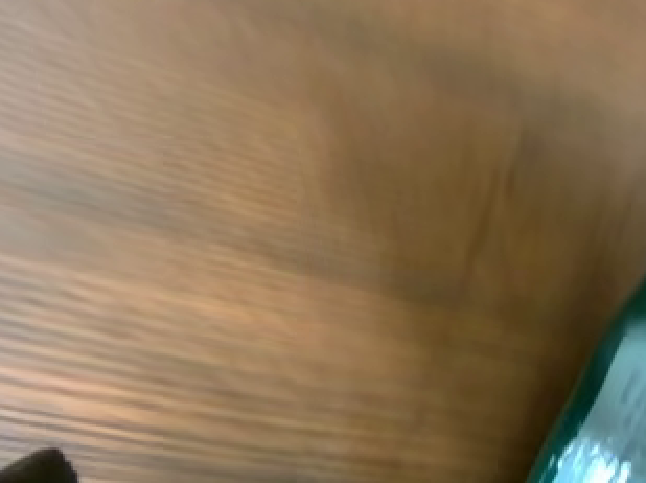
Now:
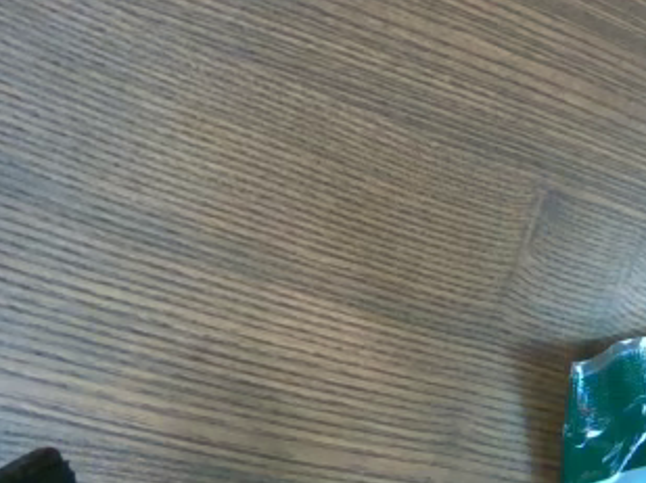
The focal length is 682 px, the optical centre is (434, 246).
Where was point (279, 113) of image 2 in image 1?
[193, 35]
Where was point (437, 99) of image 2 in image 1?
[388, 14]
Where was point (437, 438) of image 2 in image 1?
[406, 412]
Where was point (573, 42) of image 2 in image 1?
out of view
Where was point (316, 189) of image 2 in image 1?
[245, 126]
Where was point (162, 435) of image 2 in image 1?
[78, 420]
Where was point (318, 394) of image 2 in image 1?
[262, 366]
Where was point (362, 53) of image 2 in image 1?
out of view
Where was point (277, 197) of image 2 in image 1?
[197, 137]
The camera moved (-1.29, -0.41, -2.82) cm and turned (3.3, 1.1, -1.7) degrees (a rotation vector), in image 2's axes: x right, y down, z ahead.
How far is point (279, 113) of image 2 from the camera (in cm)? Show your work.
Same point in image 1: (193, 35)
Lens distortion: small
Without the rotation = (193, 35) rotated by (-3.3, -1.1, 1.7) degrees = (188, 69)
Parallax in x = 188 − 279 = -91 px
Pixels from centre = 188 − 434 = -246 px
Depth = (focal length × move right − pixels from centre × move ahead) ÷ parallax = (682 × (-1.29) − (-246) × (-2.82)) ÷ (-91) = (-879.78 − 693.72) ÷ (-91) = -1573.5 ÷ (-91) = 17.3 cm
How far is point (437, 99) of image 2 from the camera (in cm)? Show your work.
Same point in image 1: (388, 14)
Lens distortion: small
Without the rotation = (388, 14) rotated by (-3.3, -1.1, 1.7) degrees = (382, 55)
Parallax in x = 382 − 437 = -55 px
Pixels from centre = 382 − 434 = -52 px
Depth = (focal length × move right − pixels from centre × move ahead) ÷ parallax = (682 × (-1.29) − (-52) × (-2.82)) ÷ (-55) = (-879.78 − 146.64) ÷ (-55) = -1026.42 ÷ (-55) = 18.7 cm
